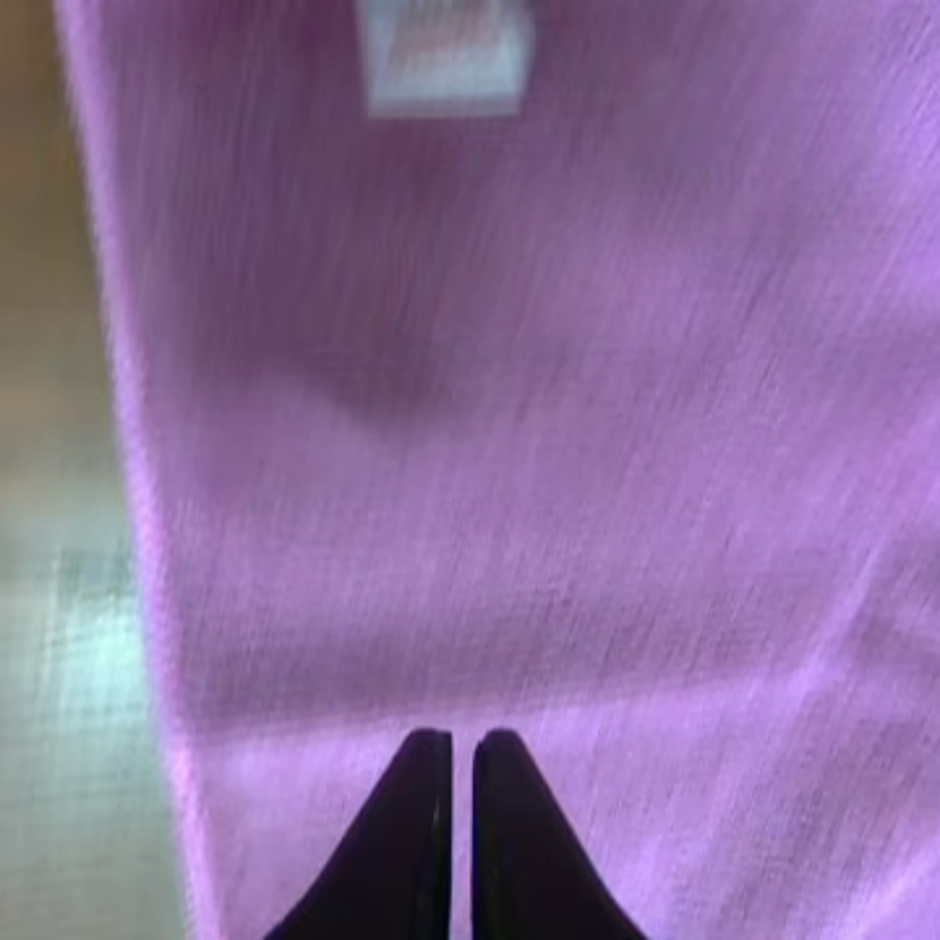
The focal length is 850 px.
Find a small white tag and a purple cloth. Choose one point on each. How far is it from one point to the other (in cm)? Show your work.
Small white tag: pixel (447, 48), depth ≈ 11.9 cm
Purple cloth: pixel (703, 403), depth ≈ 14.0 cm
Offset in the image plane ≈ 6.4 cm
Depth offset = 14.0 − 11.9 = 2.1 cm
Distance = √(offset in the image plane² + depth offset²) = √(6.4² + 2.1²) = 6.7 cm
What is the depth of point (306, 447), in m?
0.131
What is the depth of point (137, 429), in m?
0.128
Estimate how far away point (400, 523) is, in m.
0.136
